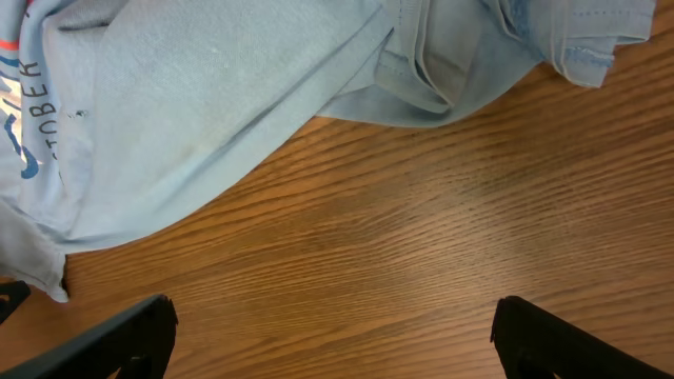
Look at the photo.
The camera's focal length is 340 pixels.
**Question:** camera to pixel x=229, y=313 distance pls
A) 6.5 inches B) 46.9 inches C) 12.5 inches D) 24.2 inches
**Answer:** C

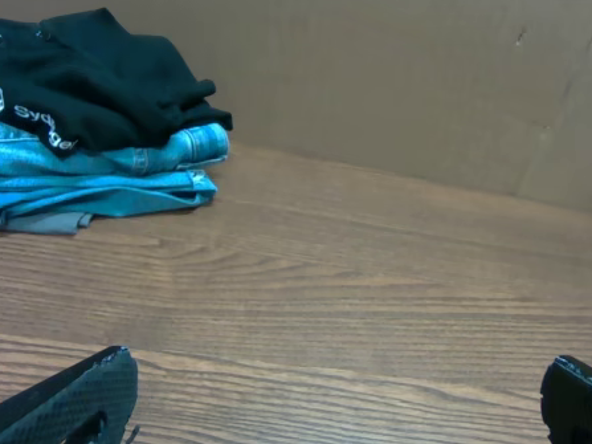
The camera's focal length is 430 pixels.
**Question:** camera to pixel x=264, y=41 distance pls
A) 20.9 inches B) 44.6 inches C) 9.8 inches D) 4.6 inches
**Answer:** A

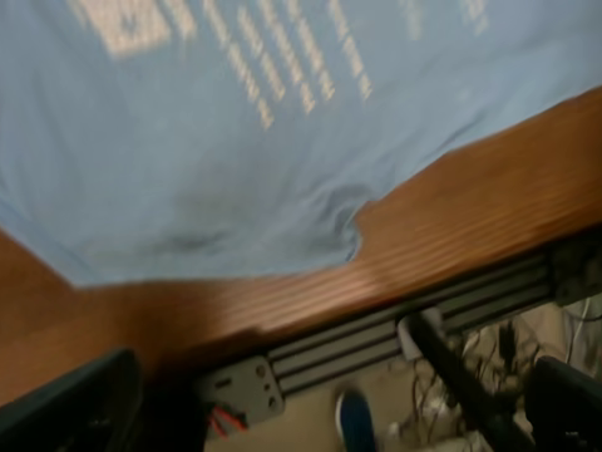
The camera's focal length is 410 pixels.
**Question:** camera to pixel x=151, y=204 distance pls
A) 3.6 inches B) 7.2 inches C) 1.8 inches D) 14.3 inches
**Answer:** D

